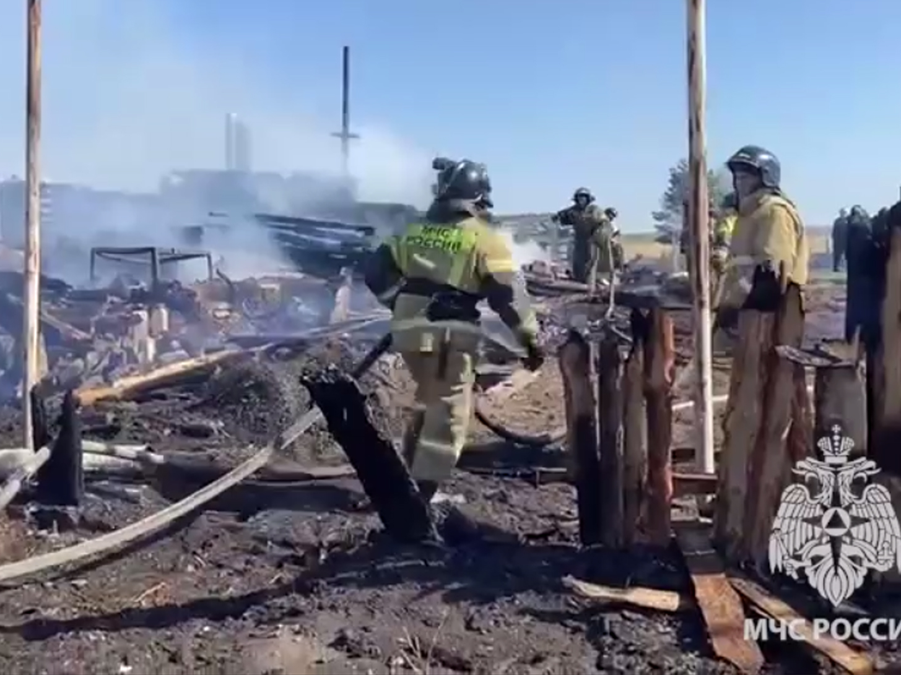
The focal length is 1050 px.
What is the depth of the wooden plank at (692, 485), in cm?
502.3
